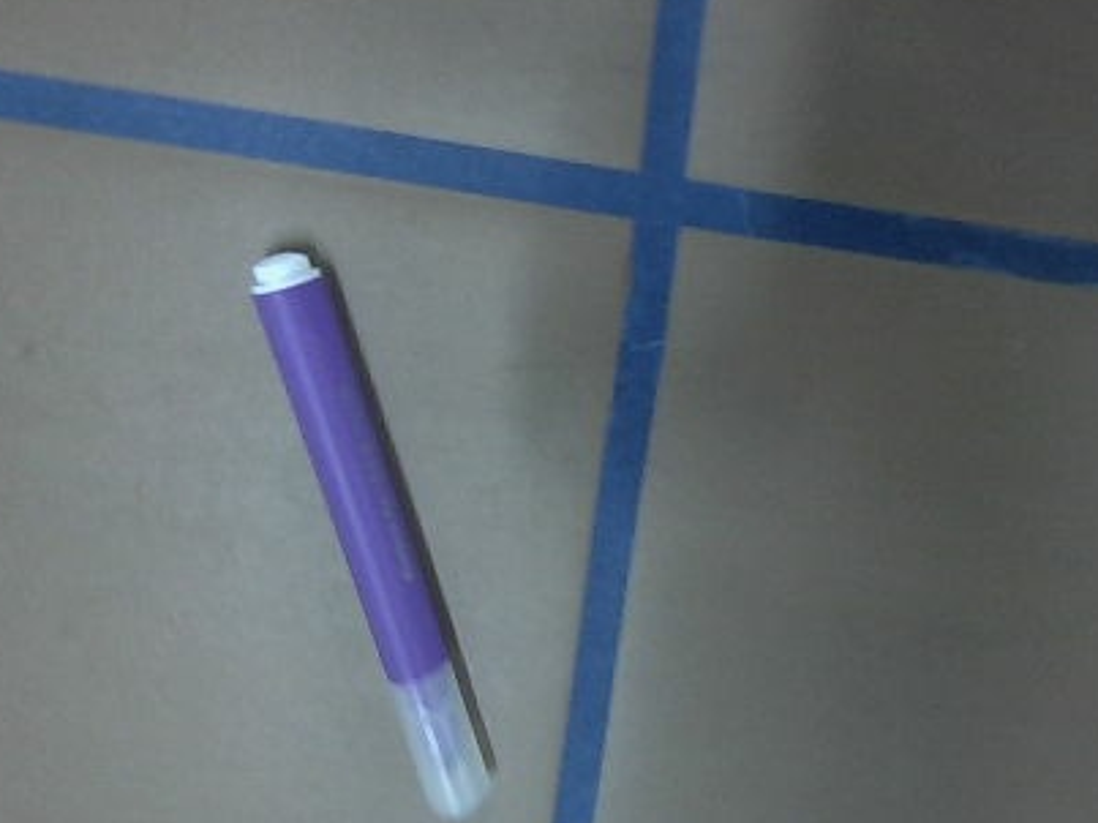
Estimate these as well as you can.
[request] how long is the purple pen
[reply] 139 millimetres
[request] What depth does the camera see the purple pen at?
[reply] 266 millimetres
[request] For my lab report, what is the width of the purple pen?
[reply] 17 millimetres
